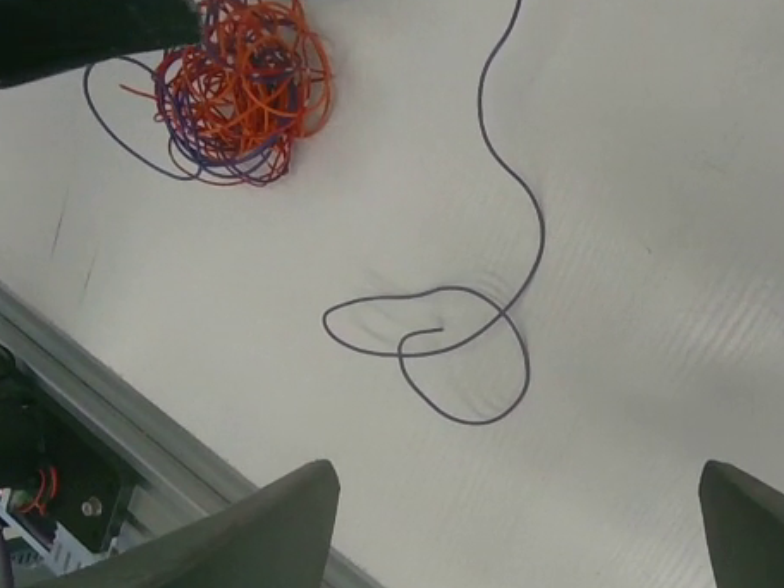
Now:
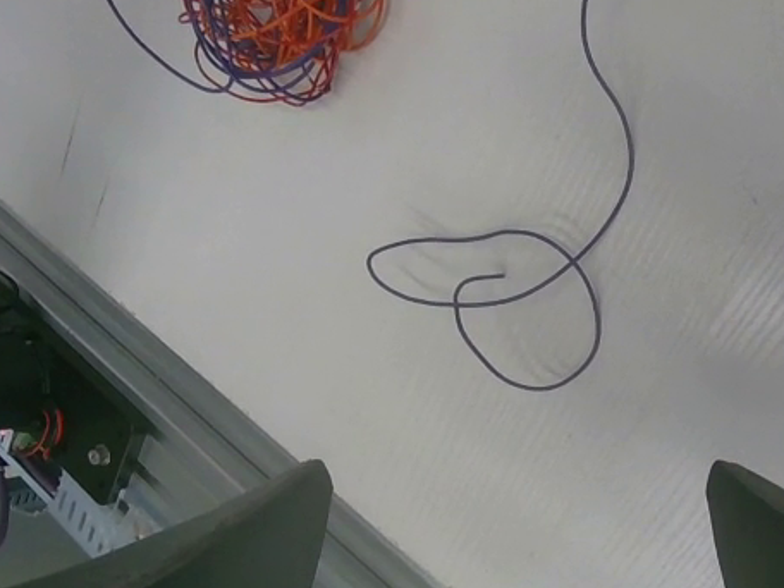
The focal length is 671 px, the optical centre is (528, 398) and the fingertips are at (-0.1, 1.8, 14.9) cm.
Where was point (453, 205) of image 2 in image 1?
[396, 267]
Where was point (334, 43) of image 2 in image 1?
[289, 132]
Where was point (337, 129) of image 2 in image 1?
[295, 205]
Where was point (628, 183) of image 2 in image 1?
[542, 243]
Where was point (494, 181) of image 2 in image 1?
[430, 245]
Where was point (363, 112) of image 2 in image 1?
[317, 189]
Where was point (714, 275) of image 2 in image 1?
[621, 315]
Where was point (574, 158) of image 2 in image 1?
[497, 222]
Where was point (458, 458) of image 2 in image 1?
[413, 488]
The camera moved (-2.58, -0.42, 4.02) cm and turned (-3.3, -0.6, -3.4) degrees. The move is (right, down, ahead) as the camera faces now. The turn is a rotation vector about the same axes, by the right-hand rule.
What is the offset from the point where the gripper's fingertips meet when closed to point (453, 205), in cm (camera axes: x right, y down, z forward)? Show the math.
In image 1: (396, 267)
Lens distortion: small
With the camera's turn undone = (396, 267) rotated by (3.3, 0.6, 3.4) degrees = (411, 219)
Disparity in x = 411 − 453 = -42 px
Pixels from centre = 411 − 528 = -117 px
Depth = (focal length × move right − pixels from centre × move ahead) ÷ disparity = (671 × (-2.58) − (-117) × 4.02) ÷ (-42) = (-1731.18 − (-470.34)) ÷ (-42) = -1260.84 ÷ (-42) = 30.0 cm
Right of the camera = (x − centre x) × depth ÷ focal length = (453 − 528) × 30.0 ÷ 671 = -3.4 cm
Down from the camera = (y − centre y) × depth ÷ focal length = (205 − 398) × 30.0 ÷ 671 = -8.6 cm
From the fingertips = (right, down, depth) − fingertips = (-3.4, -8.6, 30.0) − (-0.1, 1.8, 14.9) = (-3.3, -10.4, 15.1) cm
Would the fingertips close on that exact spot? no
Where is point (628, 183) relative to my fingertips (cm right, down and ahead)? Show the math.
In image 1: (542, 243)
Lens distortion: small
With the camera's turn undone = (542, 243) rotated by (3.3, 0.6, 3.4) degrees = (560, 203)
Disparity in x = 560 − 628 = -68 px
Pixels from centre = 560 − 528 = 32 px
Depth = (focal length × move right − pixels from centre × move ahead) ÷ disparity = (671 × (-2.58) − 32 × 4.02) ÷ (-68) = (-1731.18 − 128.64) ÷ (-68) = -1859.82 ÷ (-68) = 27.4 cm
Right of the camera = (x − centre x) × depth ÷ focal length = (628 − 528) × 27.4 ÷ 671 = 4.1 cm
Down from the camera = (y − centre y) × depth ÷ focal length = (183 − 398) × 27.4 ÷ 671 = -8.8 cm
From the fingertips = (right, down, depth) − fingertips = (4.1, -8.8, 27.4) − (-0.1, 1.8, 14.9) = (4.2, -10.6, 12.5) cm
Would the fingertips close on that exact spot? no
